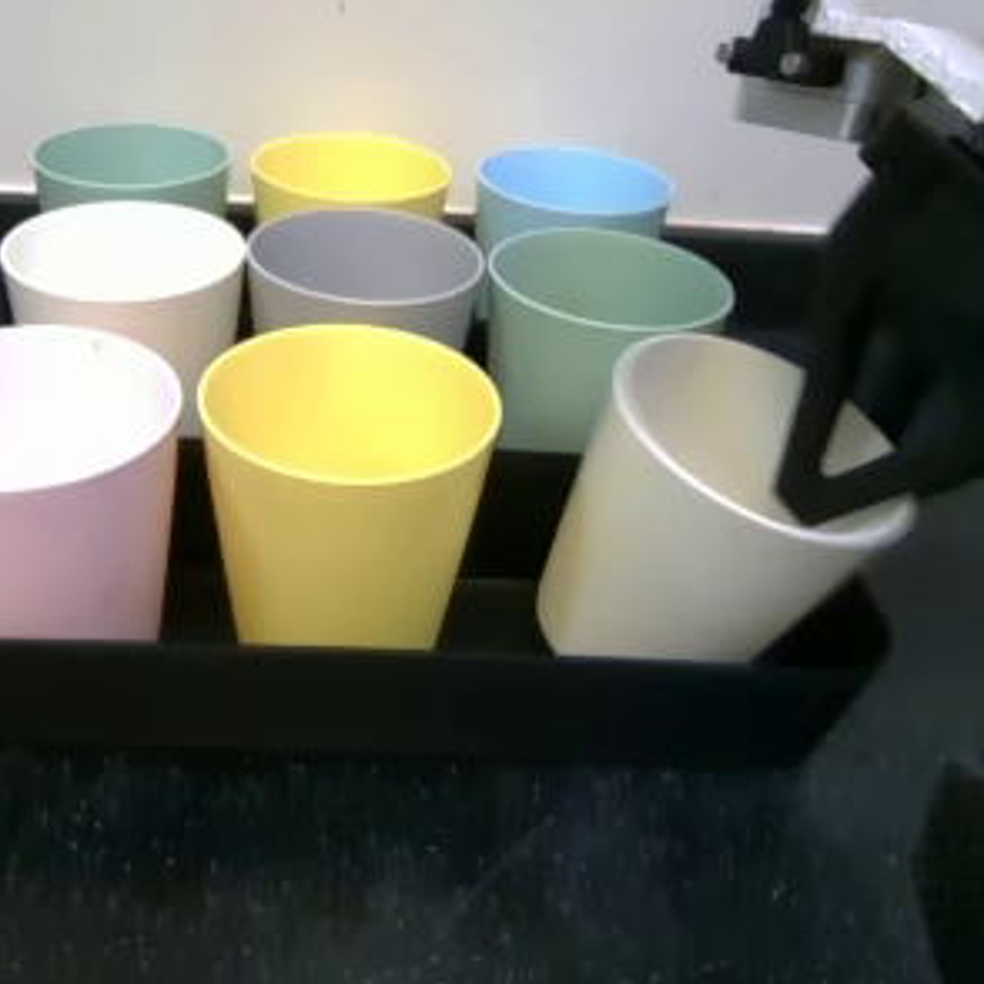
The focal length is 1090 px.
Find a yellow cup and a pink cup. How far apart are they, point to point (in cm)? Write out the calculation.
Yellow cup: at (346, 410), depth ≈ 31.9 cm
Pink cup: at (18, 420), depth ≈ 29.4 cm
Gap across the image ≈ 8.9 cm
Depth gap = 31.9 − 29.4 = 2.5 cm
Distance = √(gap across the image² + depth gap²) = √(8.9² + 2.5²) = 9.2 cm
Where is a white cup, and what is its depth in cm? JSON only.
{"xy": [687, 570], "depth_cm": 27.1}
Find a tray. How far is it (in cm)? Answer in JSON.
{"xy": [480, 697], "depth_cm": 27.9}
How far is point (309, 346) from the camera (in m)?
0.308
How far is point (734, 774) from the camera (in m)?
0.300
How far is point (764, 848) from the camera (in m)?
0.279
